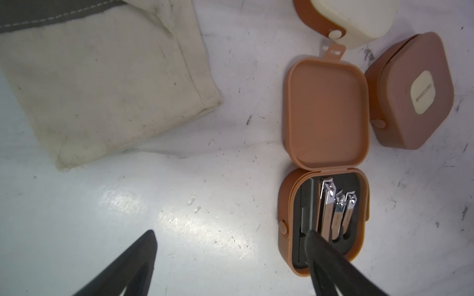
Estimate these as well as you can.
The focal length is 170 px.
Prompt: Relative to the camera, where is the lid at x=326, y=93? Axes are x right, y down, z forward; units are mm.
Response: (102, -54, 182)

